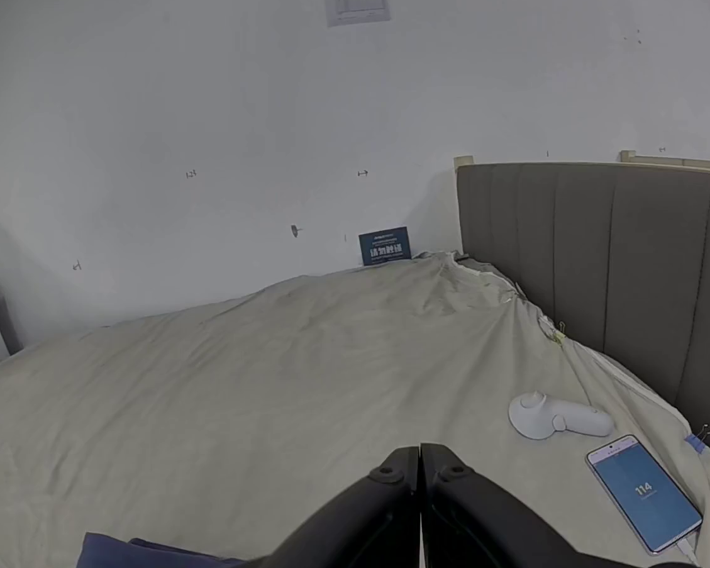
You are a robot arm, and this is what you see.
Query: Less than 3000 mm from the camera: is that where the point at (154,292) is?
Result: yep
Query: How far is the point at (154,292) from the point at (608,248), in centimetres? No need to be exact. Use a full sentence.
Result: distance from the point at (154,292) to the point at (608,248) is roughly 145 cm
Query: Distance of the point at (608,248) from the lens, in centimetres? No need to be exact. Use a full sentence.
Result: From the viewpoint of this photo, the point at (608,248) is 41 cm away.
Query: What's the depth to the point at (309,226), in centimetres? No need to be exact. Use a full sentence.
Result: Measured from the camera, the point at (309,226) is 127 cm away.
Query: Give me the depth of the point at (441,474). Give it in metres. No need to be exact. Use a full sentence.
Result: The z-distance from the camera to the point at (441,474) is 0.08 m.
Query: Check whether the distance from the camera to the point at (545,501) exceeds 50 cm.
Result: nope
